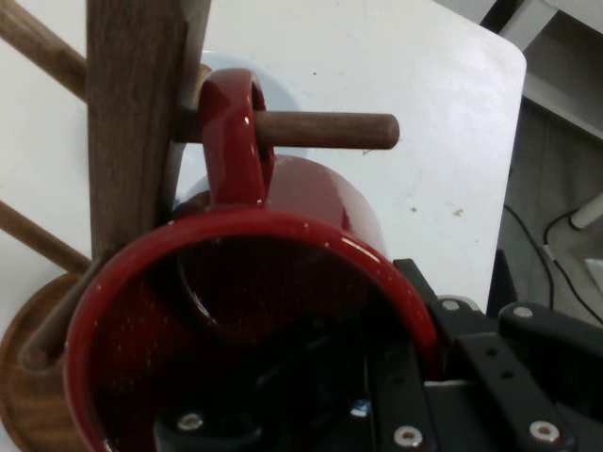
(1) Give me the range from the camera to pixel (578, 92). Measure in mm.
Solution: Approximately 1284 millimetres.
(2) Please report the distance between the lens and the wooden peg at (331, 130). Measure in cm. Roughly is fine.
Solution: It's roughly 15 centimetres from the lens.
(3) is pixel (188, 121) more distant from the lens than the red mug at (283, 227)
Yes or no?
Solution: Yes.
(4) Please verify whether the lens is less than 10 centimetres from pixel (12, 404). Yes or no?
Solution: No.
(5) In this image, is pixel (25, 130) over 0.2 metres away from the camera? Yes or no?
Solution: Yes.
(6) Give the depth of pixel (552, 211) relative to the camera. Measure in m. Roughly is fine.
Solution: I'd say 1.37 metres.
